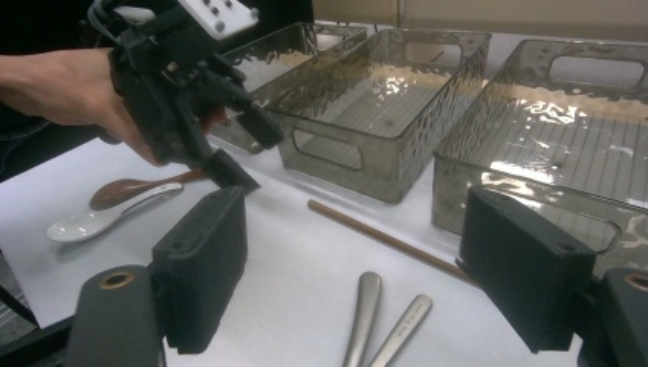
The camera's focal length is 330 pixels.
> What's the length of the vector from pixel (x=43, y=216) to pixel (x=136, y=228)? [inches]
Looks like 5.4in.
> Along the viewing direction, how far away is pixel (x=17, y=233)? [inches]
14.6in, roughly.
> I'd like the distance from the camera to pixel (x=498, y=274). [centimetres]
Roughly 8.4cm.
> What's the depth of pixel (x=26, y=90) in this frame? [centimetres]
The depth is 23.0cm.
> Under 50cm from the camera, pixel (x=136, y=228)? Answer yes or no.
Yes.
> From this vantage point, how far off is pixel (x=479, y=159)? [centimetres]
34.3cm, roughly.
